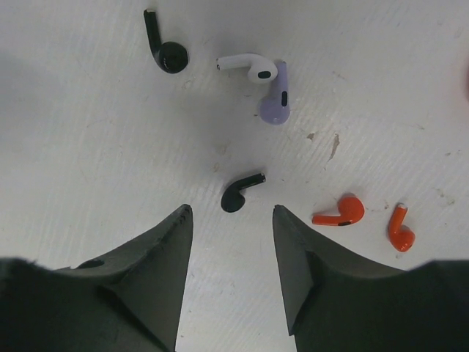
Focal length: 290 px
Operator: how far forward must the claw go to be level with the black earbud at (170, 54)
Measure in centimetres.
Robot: Around 6.0 centimeters
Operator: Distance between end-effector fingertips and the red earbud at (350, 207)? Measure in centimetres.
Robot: Around 8.0 centimeters
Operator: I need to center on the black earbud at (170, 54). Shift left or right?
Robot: Left
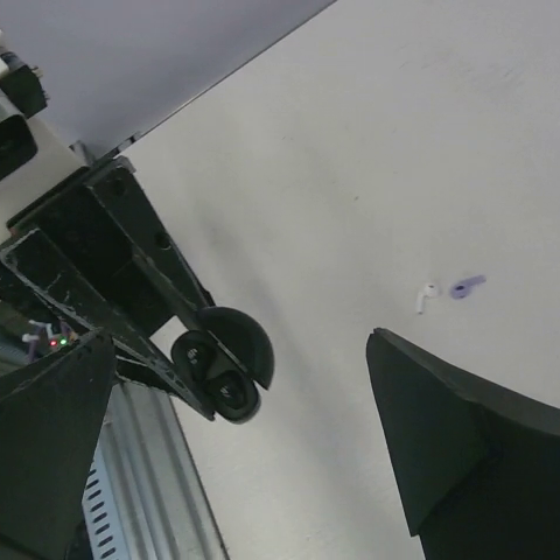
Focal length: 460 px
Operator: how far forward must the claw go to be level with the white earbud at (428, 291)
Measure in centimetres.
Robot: Around 17.1 centimeters
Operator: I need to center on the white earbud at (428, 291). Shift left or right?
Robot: Right
